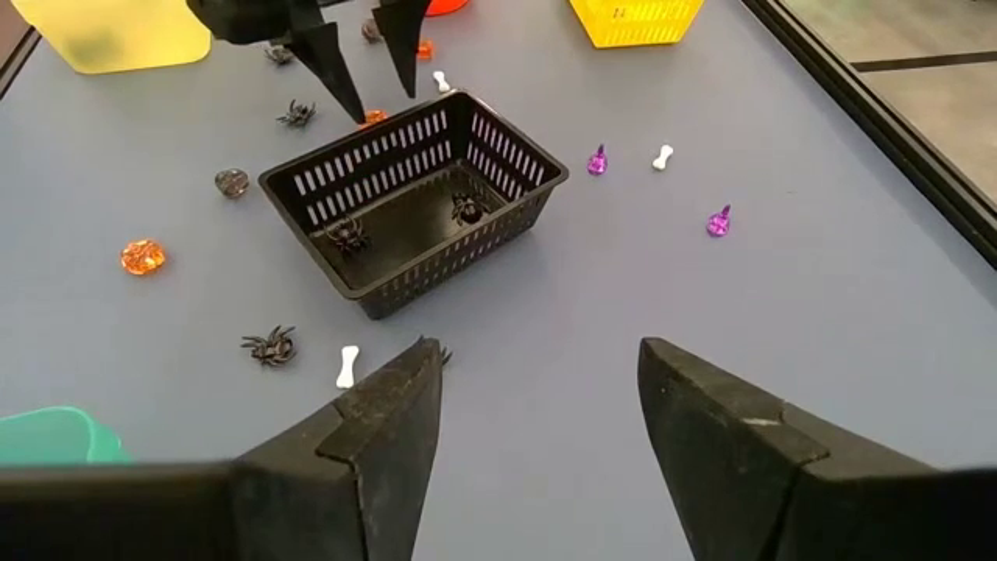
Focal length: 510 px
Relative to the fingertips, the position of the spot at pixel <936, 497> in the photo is lower.
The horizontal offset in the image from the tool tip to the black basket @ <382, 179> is 3.4 inches left.
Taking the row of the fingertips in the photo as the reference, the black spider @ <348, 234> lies above it.
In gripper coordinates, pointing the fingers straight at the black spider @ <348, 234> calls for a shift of 4.2 inches left and 1.4 inches down.
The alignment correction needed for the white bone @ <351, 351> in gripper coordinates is 3.6 inches left and 3.3 inches down.
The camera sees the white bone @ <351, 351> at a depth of 11.4 inches.
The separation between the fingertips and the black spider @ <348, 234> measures 10.1 inches.
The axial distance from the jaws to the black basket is 10.0 inches.
